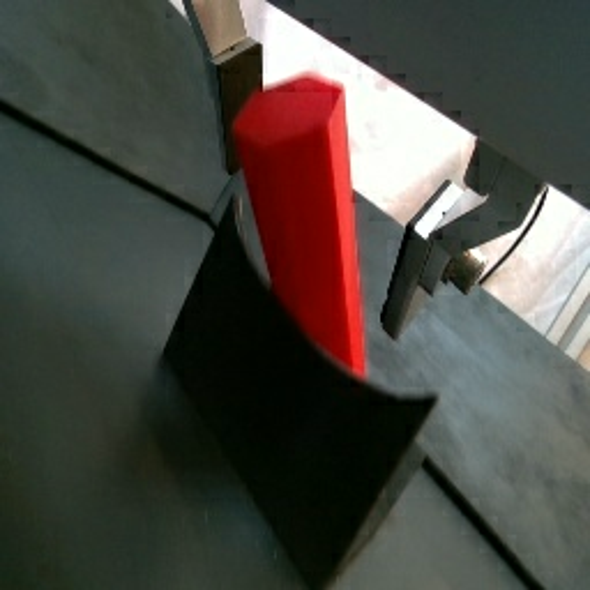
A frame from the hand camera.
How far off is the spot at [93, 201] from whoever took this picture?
0.294 metres
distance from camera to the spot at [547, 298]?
0.493 metres
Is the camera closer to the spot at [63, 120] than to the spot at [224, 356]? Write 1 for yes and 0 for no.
0
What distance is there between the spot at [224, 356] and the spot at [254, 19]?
0.844 metres
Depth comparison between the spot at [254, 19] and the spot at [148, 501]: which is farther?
the spot at [254, 19]
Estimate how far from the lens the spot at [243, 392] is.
0.166 metres
